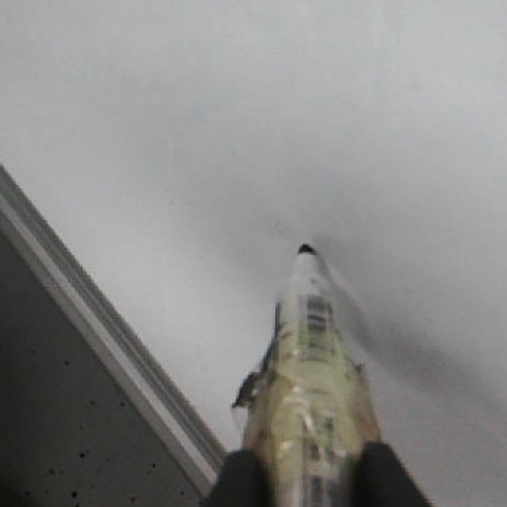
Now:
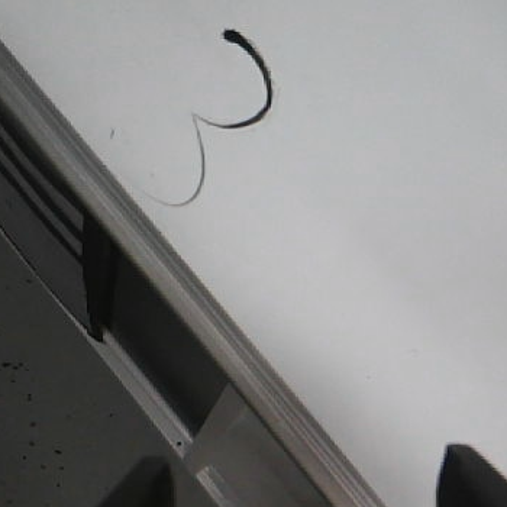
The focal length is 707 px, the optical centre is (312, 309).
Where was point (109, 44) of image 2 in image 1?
[172, 239]
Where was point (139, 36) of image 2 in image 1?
[209, 234]
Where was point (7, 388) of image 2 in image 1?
hidden
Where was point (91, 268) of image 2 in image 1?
hidden
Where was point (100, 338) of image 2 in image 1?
hidden
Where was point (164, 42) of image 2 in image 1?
[241, 245]
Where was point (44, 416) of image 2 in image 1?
hidden
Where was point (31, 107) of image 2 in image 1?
[90, 307]
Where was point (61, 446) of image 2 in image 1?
hidden
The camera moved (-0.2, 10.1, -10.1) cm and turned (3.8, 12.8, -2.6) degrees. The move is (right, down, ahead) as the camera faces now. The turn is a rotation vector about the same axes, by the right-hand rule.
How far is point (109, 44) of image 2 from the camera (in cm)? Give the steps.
Same point in image 1: (172, 239)
Lens distortion: small
With the camera's turn undone = (172, 239) rotated by (-3.8, -12.8, 2.6) degrees = (1, 272)
Shift in y = 272 − 44 = 228 px
Pixels from centre = 272 − 309 = -37 px
Depth = (focal length × move down − pixels from centre × move ahead) / shift = (707 × 10.1 − (-37) × (-10.1)) / 228 = (7140.7 − 373.7) / 228 = 6767 / 228 = 29.7 cm
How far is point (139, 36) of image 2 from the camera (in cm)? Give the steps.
Same point in image 1: (209, 234)
Lens distortion: small
With the camera's turn undone = (209, 234) rotated by (-3.8, -12.8, 2.6) degrees = (43, 270)
Shift in y = 270 − 36 = 234 px
Pixels from centre = 270 − 309 = -39 px
Depth = (focal length × move down − pixels from centre × move ahead) / shift = (707 × 10.1 − (-39) × (-10.1)) / 234 = (7140.7 − 393.9) / 234 = 6746.8 / 234 = 28.8 cm
